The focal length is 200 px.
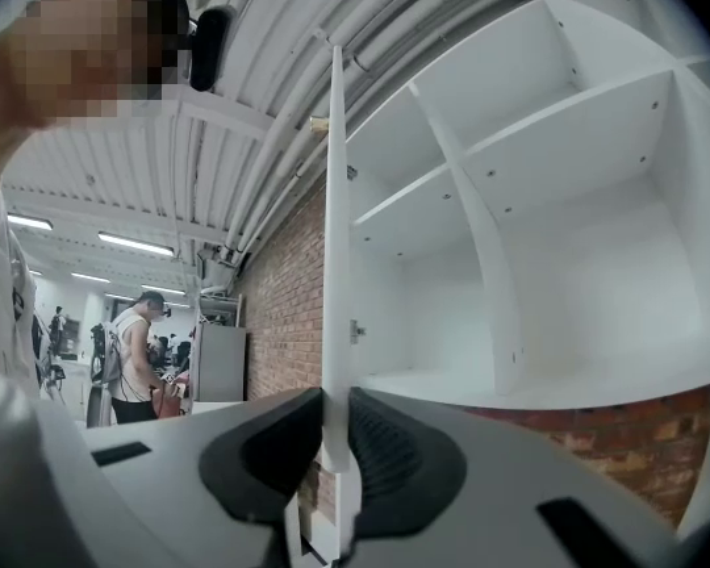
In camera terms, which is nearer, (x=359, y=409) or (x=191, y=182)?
(x=359, y=409)

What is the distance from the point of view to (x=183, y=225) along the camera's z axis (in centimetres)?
212.5

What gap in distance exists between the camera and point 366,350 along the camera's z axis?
41.3 centimetres

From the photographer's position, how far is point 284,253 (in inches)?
63.64

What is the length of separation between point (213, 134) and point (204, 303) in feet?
6.600

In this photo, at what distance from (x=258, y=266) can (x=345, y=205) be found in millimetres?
2434

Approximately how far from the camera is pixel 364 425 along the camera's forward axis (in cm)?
8.7

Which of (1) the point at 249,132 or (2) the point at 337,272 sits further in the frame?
(1) the point at 249,132

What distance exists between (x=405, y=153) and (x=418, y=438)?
64.4cm

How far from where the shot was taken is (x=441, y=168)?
0.906 feet

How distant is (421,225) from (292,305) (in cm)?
110.0

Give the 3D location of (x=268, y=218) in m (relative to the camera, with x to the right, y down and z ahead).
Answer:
(-0.805, -0.625, 1.723)

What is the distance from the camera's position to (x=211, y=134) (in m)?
1.170

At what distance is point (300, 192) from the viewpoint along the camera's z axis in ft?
5.088

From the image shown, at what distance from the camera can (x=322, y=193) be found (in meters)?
1.285

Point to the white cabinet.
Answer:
(567,222)

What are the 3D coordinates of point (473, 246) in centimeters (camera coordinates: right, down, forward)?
(28.5, -9.0, 44.0)

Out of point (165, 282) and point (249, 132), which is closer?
point (249, 132)
